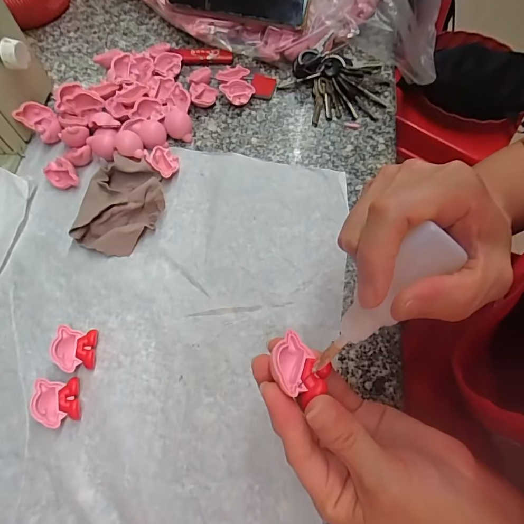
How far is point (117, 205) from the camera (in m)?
0.34
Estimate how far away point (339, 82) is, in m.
0.41
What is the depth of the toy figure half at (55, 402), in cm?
29.3
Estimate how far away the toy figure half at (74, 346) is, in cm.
30.9
